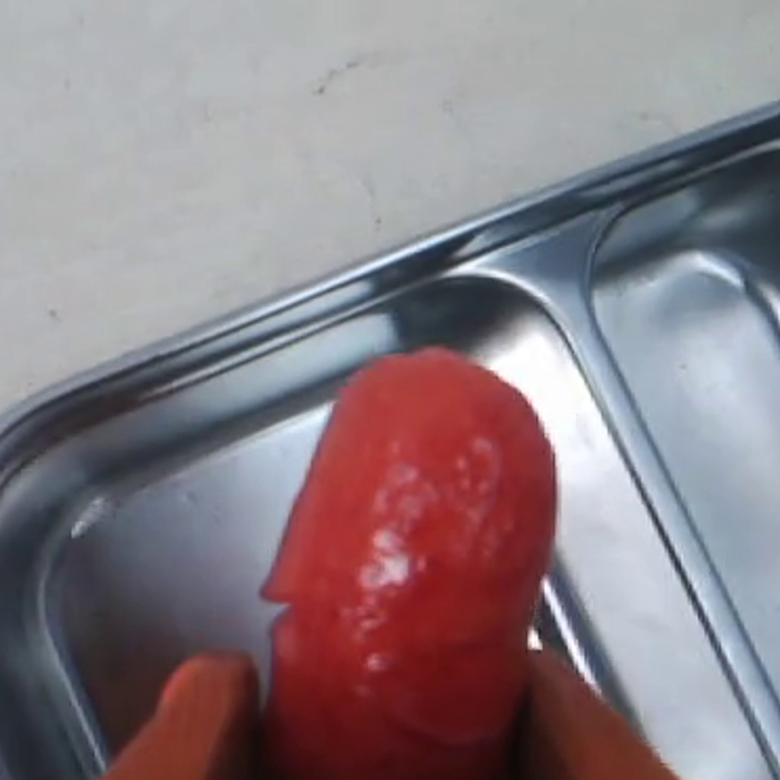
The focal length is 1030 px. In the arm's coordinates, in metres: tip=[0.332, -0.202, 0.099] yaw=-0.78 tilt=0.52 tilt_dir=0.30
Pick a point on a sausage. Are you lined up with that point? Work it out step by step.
Sausage: at (415, 505)
Spot straight below the gripper: (253, 651)
Offset right in the image ≈ -0.006 m, after correcting for the viewing angle (in raw pixels, the point is right of the landing spot)
Offset up in the image ≈ 0.025 m
Image right, in the arm's axes = (cos(yaw), sin(yaw)) = (cos(-0.78), sin(-0.78)) = (0.711, -0.703)
Image up, in the arm's axes = (-sin(yaw), cos(yaw)) = (0.703, 0.711)
Move = offset right * image right + offset up * image up = -0.006 * (0.711, -0.703) + 0.025 * (0.703, 0.711) = (0.013, 0.022) m
Goal = tip + move = (0.332, -0.202) + (0.013, 0.022) = (0.345, -0.180) m
Length of the move = sqrt(0.013^2 + 0.022^2) = 0.026 m
Lined up (within 0.02 m)? 0.026 >= 0.02, so no
